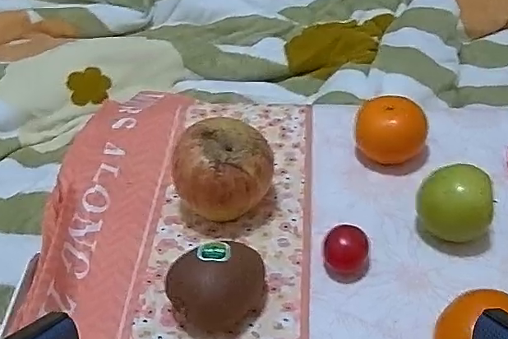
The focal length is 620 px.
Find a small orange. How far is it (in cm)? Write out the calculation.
Pixel: (389, 122)
Edge pixels: (354, 130), (427, 130)
Apparent size = 427 − 354 = 73 px
True size ≈ 5.7 cm
Depth = focal length × true size / apparent size = 620 × 5.7 / 73 = 48.4 cm
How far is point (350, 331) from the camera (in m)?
0.365
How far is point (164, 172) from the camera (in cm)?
47.6
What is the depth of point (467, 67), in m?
0.955
